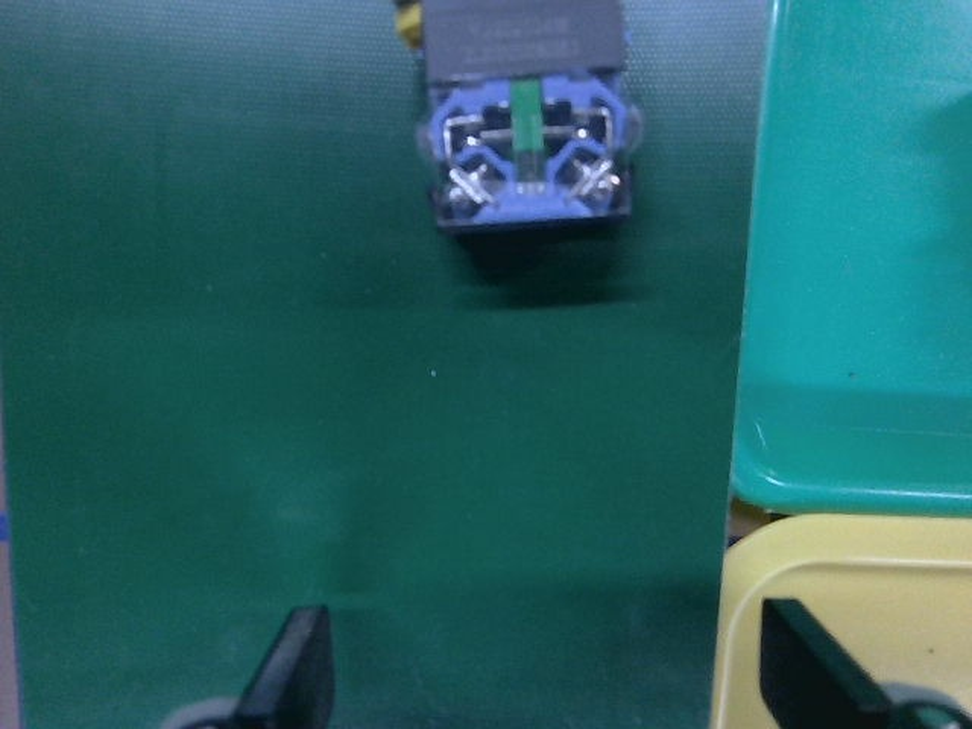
How do I get my jaws over to the green tray at (855, 410)? Need all three directions.
=> 10.1 cm to the right, 3.7 cm up and 6.3 cm forward
